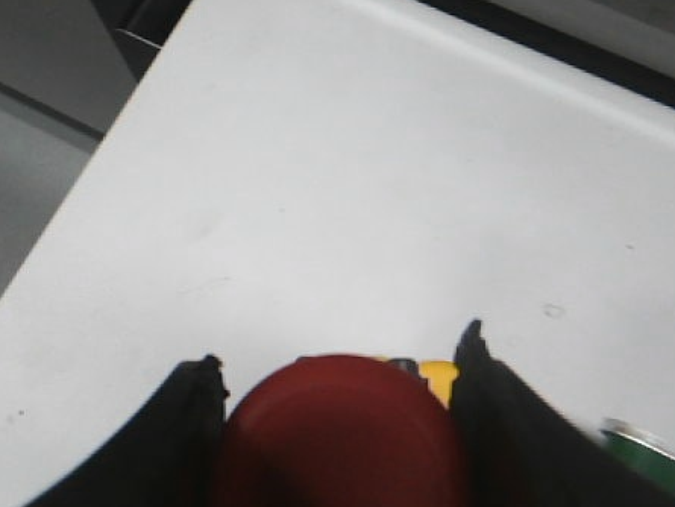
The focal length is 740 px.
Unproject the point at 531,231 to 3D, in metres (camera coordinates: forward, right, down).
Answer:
(0.346, 0.090, -0.010)

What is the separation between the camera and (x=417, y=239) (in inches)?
13.67

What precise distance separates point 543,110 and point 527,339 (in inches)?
4.42

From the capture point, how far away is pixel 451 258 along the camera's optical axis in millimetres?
344

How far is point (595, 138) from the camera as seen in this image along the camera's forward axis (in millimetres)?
356

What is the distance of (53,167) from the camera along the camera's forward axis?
3.735ft

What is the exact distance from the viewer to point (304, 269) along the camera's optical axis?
345mm

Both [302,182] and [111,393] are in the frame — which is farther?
[302,182]

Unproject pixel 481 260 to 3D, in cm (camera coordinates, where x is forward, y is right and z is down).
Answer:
(34.3, 6.6, 0.3)

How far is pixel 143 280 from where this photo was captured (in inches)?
13.59

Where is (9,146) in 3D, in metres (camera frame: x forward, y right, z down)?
(1.147, -0.504, -0.165)

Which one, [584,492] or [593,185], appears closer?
[584,492]

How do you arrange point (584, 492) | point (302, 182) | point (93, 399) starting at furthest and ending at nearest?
point (302, 182)
point (93, 399)
point (584, 492)

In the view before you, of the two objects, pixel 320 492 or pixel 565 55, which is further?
pixel 565 55

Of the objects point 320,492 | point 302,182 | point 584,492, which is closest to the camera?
point 584,492

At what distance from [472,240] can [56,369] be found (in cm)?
19.7

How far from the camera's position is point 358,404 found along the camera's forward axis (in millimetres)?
107

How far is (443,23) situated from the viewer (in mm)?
374

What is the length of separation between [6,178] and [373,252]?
0.954 metres

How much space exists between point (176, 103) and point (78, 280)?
0.320ft

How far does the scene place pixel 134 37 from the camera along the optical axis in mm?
514

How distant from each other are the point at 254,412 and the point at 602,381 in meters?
0.256

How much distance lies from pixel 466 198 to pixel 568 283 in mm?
60
